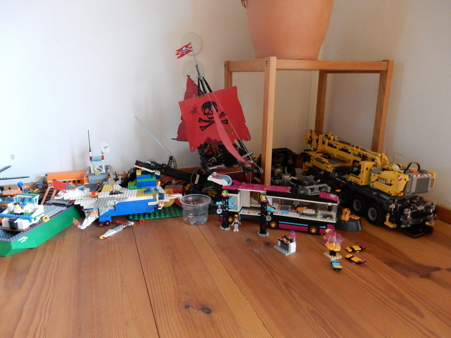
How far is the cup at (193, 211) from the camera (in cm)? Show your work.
Endpoints: (179, 200), (211, 200)
Physical size ~ 9.7 cm
Apparent size = 211 - 179 = 32 px
Focal length ~ 330 px
Distance = focal length * physical size / apparent size = 330 * 9.7 / 32 = 100.0 cm
